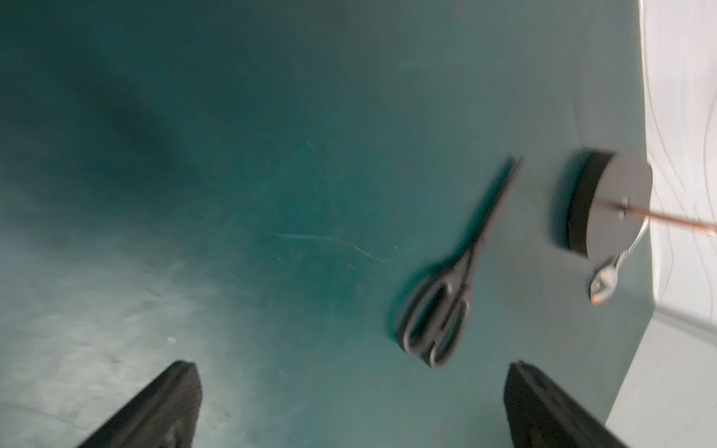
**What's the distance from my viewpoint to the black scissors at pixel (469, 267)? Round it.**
About 27 cm

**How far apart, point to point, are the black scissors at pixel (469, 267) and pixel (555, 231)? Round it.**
About 16 cm

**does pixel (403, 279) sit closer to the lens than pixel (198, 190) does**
No

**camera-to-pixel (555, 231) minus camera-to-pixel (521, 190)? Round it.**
About 6 cm

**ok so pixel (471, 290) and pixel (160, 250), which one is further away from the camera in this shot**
Pixel (471, 290)

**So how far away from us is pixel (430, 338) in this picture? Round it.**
About 26 cm

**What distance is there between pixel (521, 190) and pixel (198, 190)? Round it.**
About 27 cm

